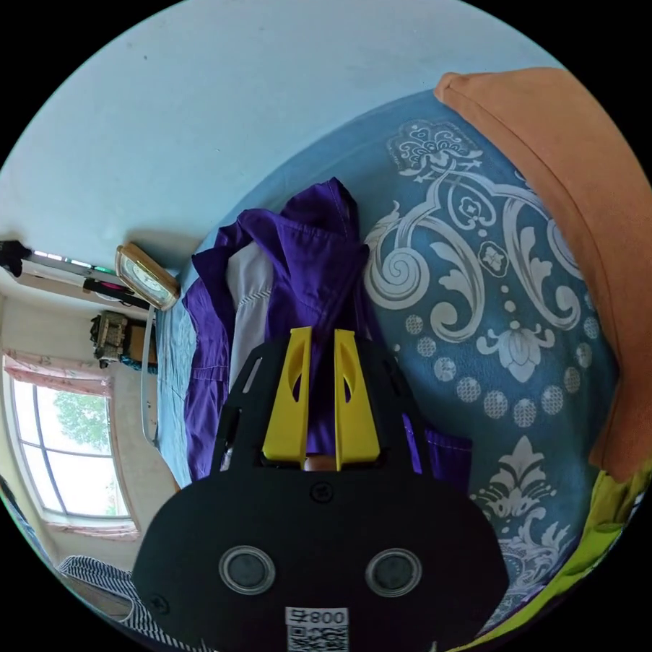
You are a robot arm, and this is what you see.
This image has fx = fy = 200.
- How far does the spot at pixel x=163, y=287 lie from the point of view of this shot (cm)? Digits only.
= 72.1
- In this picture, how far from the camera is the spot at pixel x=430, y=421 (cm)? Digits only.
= 14.8
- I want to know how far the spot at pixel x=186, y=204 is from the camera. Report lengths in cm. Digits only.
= 49.7
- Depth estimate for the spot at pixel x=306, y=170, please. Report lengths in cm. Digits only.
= 32.1
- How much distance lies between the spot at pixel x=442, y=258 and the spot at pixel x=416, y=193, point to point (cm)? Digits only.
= 9.0
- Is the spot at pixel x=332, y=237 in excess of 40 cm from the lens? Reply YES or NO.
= NO.
